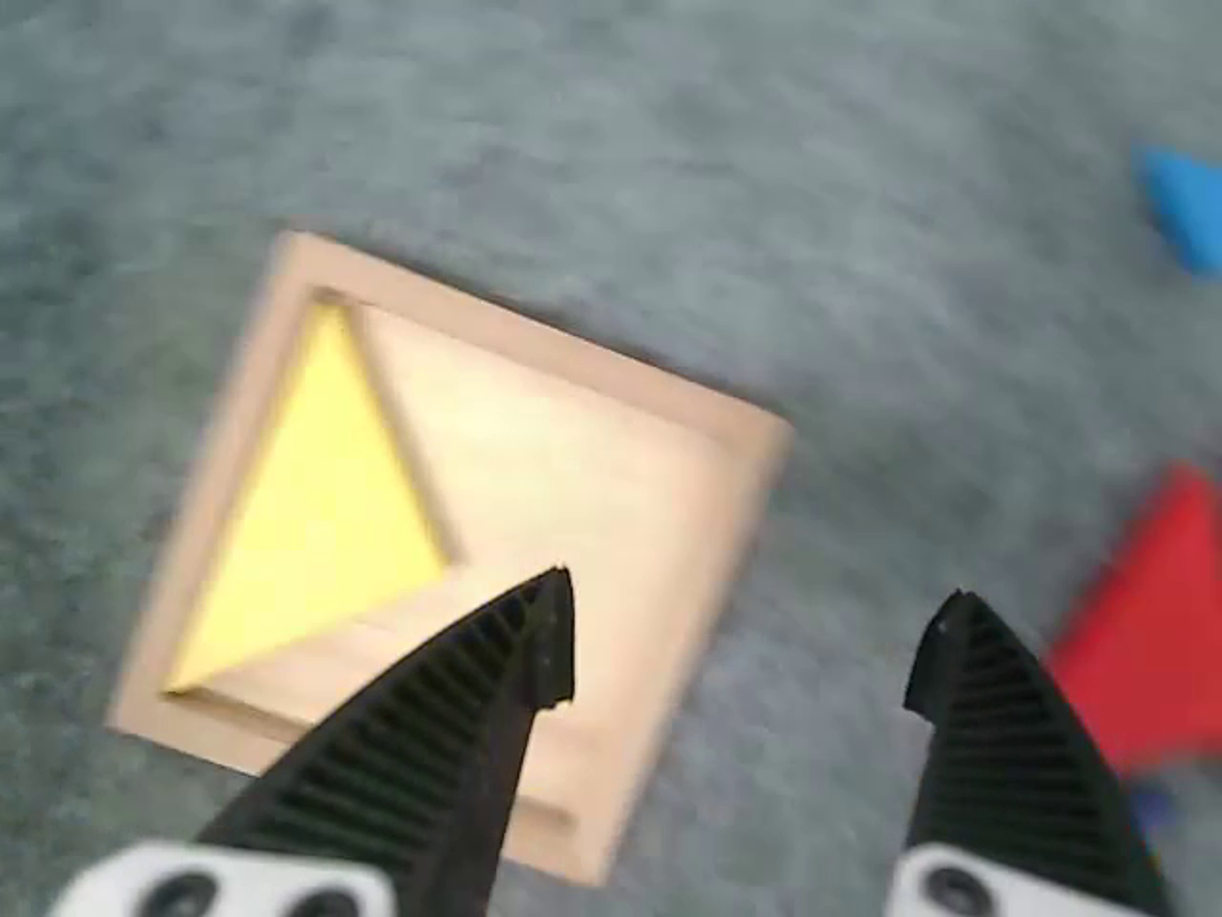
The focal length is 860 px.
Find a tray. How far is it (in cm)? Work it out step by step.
Position in the image: (747, 442)
Edge pixels: (193, 473), (696, 660)
Apparent span = sqrt((696 - 193)^2 + (660 - 473)^2) = 537 px
True span: about 12.6 cm
Depth = focal length * true span / apparent span = 860 * 12.6 / 537 = 20.2 cm
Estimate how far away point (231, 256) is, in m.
0.203
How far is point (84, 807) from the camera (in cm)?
21.0
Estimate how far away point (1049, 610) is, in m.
0.217
